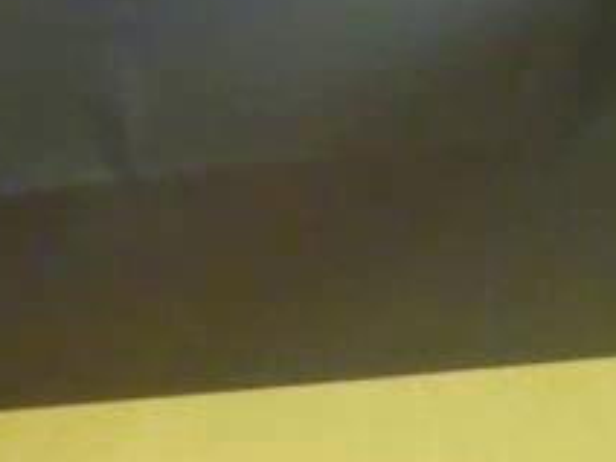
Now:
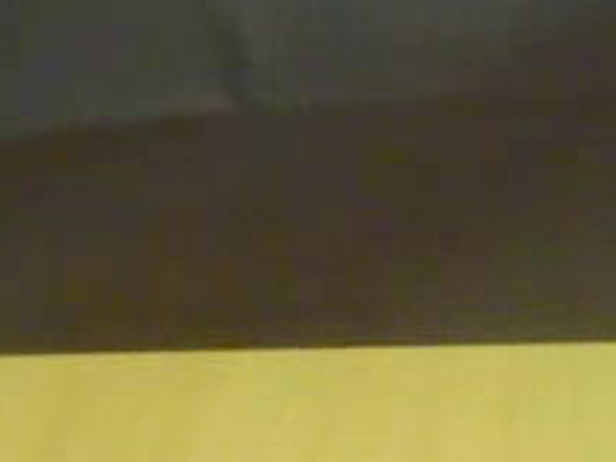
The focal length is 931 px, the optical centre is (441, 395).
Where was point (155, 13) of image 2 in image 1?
[37, 90]
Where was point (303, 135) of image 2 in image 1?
[176, 198]
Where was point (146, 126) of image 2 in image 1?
[33, 195]
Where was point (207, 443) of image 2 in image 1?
out of view
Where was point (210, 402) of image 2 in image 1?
[109, 446]
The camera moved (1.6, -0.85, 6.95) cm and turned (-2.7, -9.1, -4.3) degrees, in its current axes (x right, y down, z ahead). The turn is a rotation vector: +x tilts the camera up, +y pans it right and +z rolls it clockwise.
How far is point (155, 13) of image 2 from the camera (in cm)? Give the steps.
Match in image 1: (37, 90)
Lens distortion: too large to triangulate
Depth ≈ 56.0 cm
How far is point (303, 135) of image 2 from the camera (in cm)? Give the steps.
Match in image 1: (176, 198)
Lens distortion: too large to triangulate
Depth ≈ 59.6 cm
